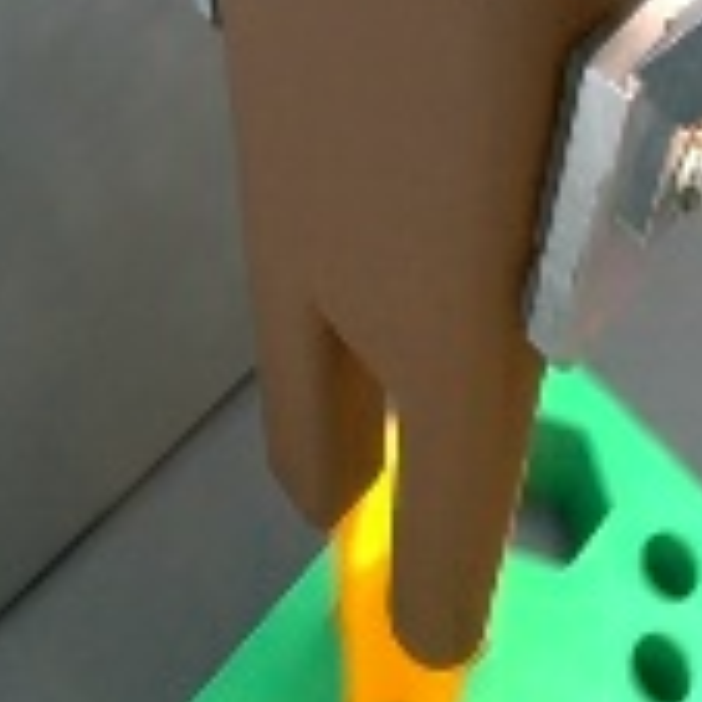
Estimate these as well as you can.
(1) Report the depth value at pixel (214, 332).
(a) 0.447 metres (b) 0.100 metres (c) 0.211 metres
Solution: (a)
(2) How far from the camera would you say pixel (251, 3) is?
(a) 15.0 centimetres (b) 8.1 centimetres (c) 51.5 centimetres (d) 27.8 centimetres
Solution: (a)
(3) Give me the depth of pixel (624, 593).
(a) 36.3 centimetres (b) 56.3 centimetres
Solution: (a)
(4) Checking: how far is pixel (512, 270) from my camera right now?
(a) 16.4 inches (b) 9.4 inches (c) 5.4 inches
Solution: (c)
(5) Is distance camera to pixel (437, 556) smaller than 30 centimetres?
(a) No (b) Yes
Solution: (b)
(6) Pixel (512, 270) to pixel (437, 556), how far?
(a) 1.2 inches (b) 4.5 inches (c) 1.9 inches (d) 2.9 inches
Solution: (d)
